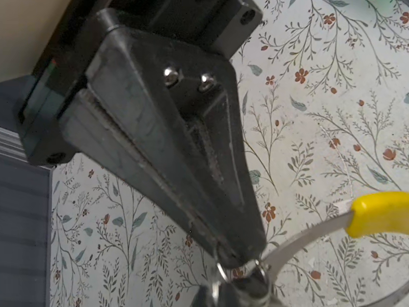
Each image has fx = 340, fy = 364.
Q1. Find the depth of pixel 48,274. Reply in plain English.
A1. Approximately 69 centimeters.

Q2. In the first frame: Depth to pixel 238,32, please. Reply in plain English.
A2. Somewhere near 14 centimeters.

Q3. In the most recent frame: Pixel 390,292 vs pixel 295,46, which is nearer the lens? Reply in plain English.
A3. I'd say pixel 390,292.

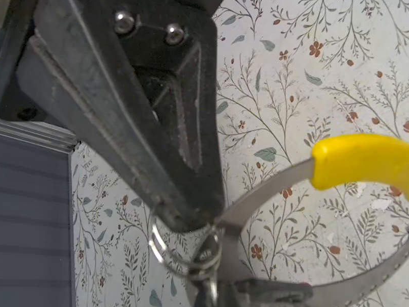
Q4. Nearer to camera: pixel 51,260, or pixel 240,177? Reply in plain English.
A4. Going with pixel 240,177.

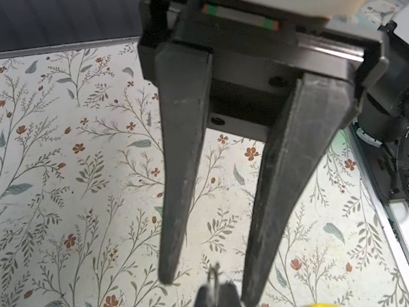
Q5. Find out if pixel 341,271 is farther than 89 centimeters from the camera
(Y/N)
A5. N

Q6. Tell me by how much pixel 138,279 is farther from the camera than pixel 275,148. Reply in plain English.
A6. Around 27 centimeters, I think.

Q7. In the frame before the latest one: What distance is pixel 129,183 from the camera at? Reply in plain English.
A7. About 11 centimeters.

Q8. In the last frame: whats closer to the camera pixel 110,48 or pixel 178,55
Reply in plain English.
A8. Pixel 178,55 is closer to the camera.

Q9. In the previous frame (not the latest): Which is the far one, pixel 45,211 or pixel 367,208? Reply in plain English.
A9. Pixel 45,211 is the farther one.

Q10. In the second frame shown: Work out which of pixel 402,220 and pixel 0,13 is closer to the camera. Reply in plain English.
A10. The closer one is pixel 0,13.

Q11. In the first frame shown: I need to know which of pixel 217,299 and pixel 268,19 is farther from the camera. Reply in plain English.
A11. Pixel 268,19 is more distant.

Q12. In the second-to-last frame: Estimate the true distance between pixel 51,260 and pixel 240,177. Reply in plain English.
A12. About 46 centimeters apart.

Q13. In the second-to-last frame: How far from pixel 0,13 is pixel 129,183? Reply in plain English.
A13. Looks like 8 centimeters.

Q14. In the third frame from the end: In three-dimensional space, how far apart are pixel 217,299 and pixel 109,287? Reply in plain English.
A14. Approximately 51 centimeters.

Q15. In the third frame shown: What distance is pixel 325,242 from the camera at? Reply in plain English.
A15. Somewhere near 41 centimeters.

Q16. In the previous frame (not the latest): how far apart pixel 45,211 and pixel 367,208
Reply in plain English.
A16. 65 centimeters or so.

